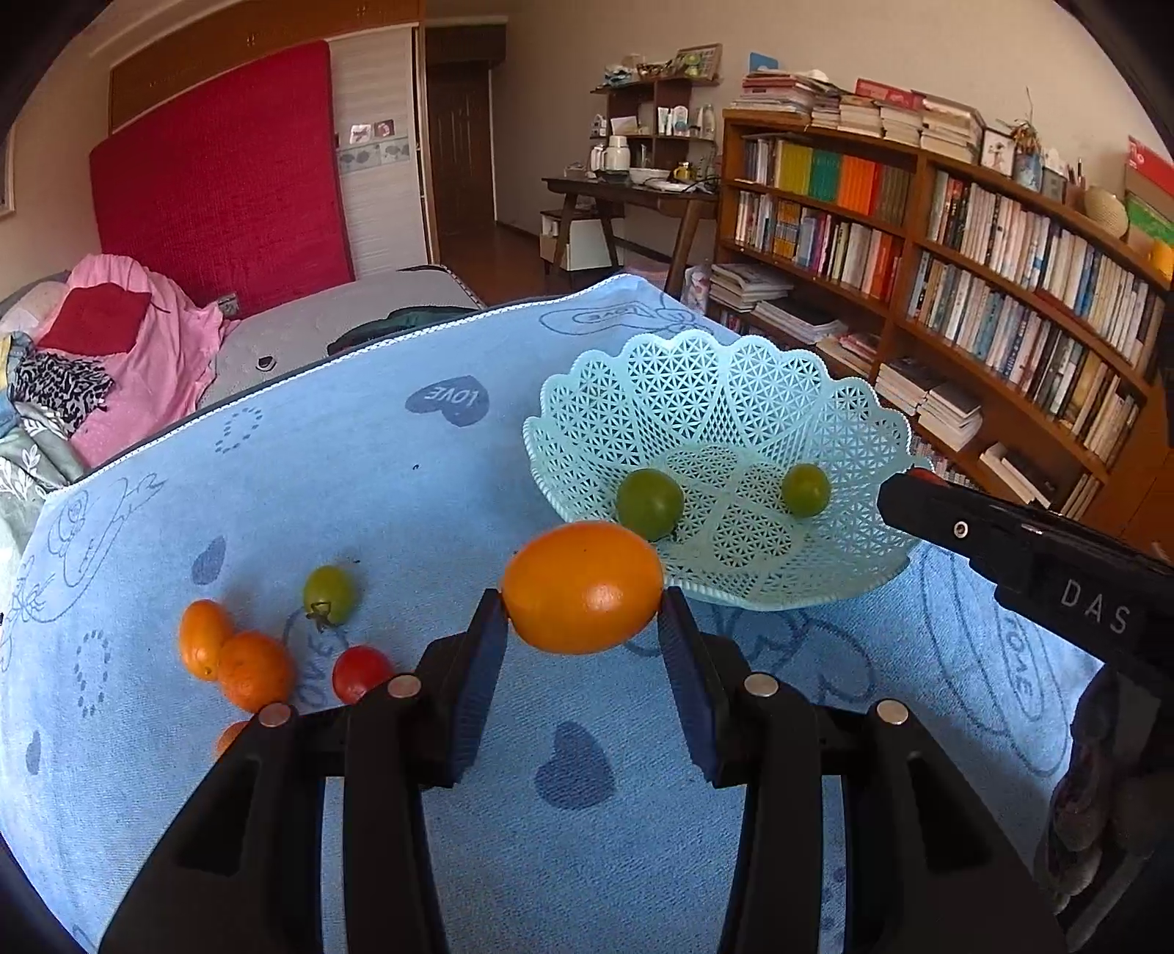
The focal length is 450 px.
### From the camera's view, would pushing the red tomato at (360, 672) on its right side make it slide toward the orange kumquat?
No

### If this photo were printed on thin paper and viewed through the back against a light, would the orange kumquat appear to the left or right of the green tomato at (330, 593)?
Left

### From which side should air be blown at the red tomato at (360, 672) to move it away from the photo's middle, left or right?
Right

